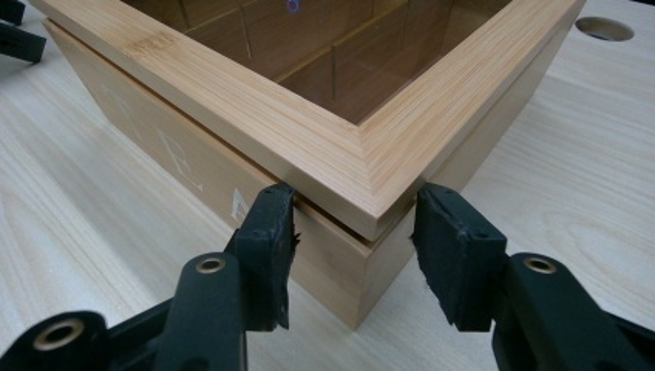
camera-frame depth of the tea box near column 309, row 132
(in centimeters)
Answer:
8.8 centimeters
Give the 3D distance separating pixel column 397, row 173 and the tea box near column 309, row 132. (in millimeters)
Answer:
25 millimeters
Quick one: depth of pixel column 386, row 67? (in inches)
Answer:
8.8 inches
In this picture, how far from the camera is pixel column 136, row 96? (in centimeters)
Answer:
15.4 centimeters
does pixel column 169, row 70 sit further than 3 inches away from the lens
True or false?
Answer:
True
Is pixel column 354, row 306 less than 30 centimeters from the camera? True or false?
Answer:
True
